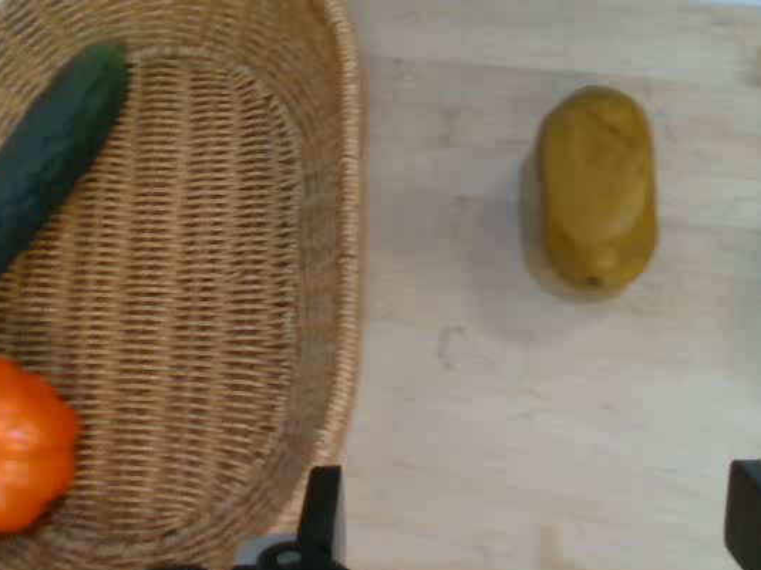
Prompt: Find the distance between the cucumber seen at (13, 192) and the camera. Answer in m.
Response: About 0.413 m

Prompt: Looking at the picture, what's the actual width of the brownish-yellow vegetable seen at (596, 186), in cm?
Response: About 4.8 cm

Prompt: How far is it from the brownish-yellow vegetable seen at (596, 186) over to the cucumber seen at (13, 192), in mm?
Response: About 270 mm

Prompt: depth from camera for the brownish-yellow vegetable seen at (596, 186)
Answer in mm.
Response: About 365 mm

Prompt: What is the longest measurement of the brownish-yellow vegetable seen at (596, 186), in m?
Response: About 0.091 m

